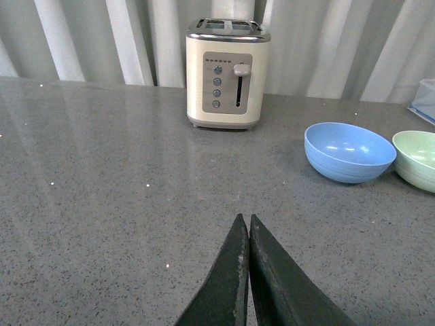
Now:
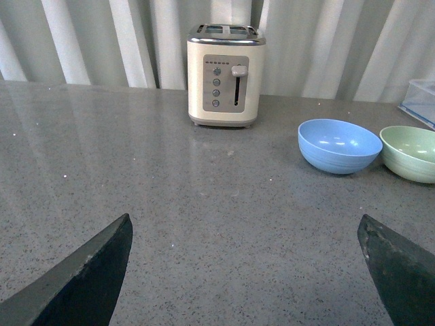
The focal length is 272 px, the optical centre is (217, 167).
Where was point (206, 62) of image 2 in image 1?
[206, 59]
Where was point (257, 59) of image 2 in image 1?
[261, 57]
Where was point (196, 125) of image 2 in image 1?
[195, 126]
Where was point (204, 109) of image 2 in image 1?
[203, 109]
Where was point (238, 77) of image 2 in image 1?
[240, 77]
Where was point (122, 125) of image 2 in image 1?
[116, 126]
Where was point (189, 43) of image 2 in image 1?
[188, 39]
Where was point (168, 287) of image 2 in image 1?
[162, 317]
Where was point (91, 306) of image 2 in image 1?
on the gripper
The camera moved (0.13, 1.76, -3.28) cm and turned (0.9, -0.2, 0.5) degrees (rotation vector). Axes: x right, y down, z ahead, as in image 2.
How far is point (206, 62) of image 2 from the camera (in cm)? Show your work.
Same point in image 1: (206, 59)
Lens distortion: small
Without the rotation = (206, 59) rotated by (-0.9, 0.2, -0.5) degrees = (206, 64)
Parallax in y = 64 - 62 = 2 px, too small to triangulate
Depth by eye ~ 49.5 cm
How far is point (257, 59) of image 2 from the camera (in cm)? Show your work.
Same point in image 1: (261, 57)
Lens distortion: small
Without the rotation = (261, 57) rotated by (-0.9, 0.2, -0.5) degrees = (261, 61)
Parallax in x = 261 - 257 = 4 px, too small to triangulate
Depth by eye ~ 49.5 cm
